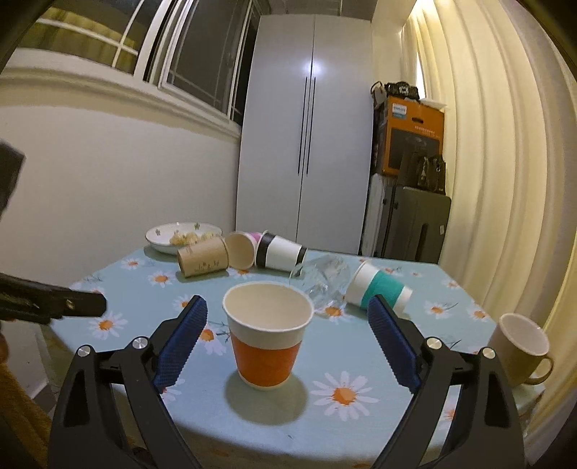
**Question:** Which way do you tap the teal-banded cup seen at (x=369, y=280), right or left in this view, to close the gap between it and the brown paper cup seen at (x=207, y=256)?
**Answer:** left

**Question:** If the teal-banded cup seen at (x=369, y=280) tows the brown paper cup seen at (x=207, y=256) behind it, which way is the pair heading in the image, left or right?
**Answer:** right

